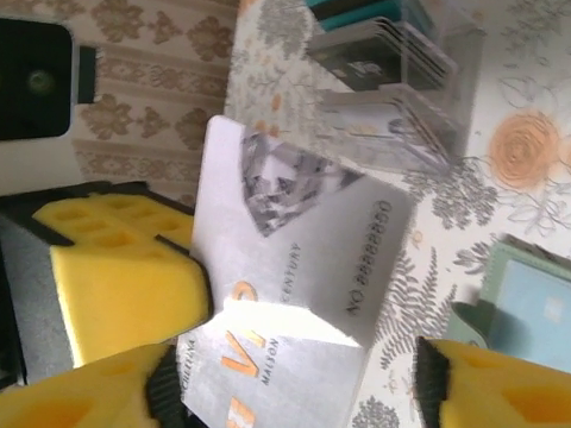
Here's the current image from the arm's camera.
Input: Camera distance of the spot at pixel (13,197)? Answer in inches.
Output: Around 6.1 inches.
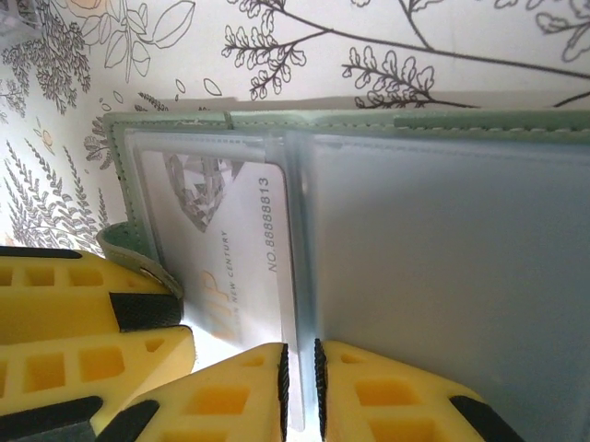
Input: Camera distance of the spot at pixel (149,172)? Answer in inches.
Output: Around 4.5 inches.
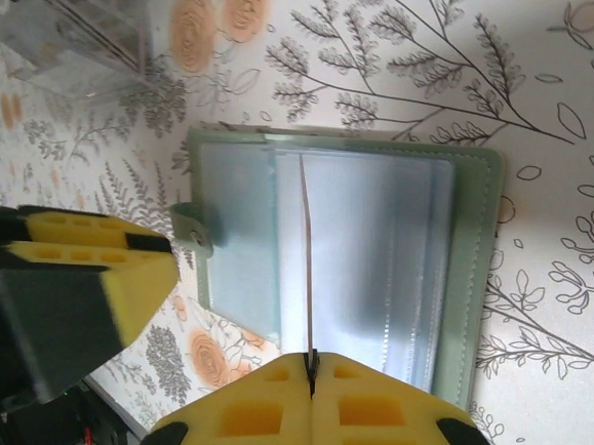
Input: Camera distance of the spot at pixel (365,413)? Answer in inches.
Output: Around 2.8 inches.
